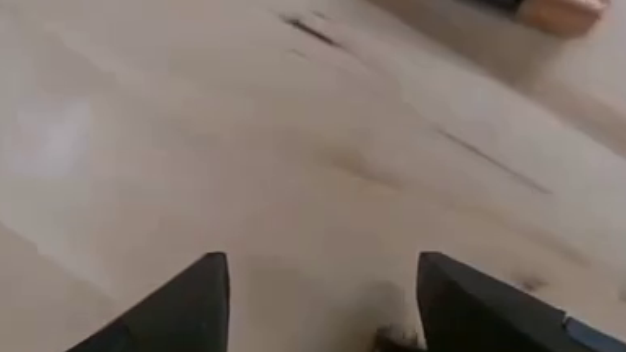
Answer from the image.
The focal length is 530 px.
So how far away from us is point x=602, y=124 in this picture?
~0.119 m

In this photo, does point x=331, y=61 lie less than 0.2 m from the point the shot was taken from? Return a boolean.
True

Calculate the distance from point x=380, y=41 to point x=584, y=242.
~0.063 m

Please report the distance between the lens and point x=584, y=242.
~0.119 m

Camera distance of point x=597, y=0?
~0.115 m

